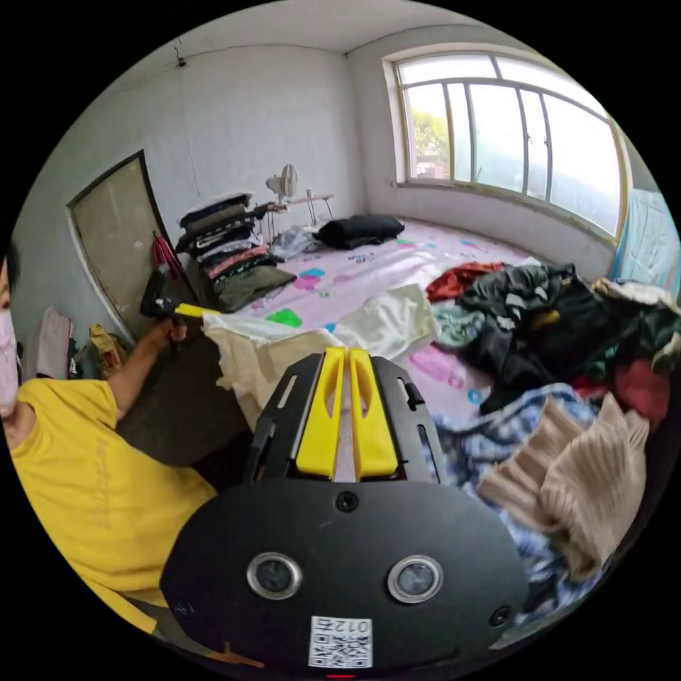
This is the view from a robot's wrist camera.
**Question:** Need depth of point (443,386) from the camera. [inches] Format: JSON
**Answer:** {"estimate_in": 15.9}

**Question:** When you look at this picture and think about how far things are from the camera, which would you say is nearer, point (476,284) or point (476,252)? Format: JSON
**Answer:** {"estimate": "point (476,284)"}

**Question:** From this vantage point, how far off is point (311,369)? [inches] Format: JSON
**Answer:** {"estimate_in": 3.9}

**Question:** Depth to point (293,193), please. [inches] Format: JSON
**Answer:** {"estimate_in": 40.7}

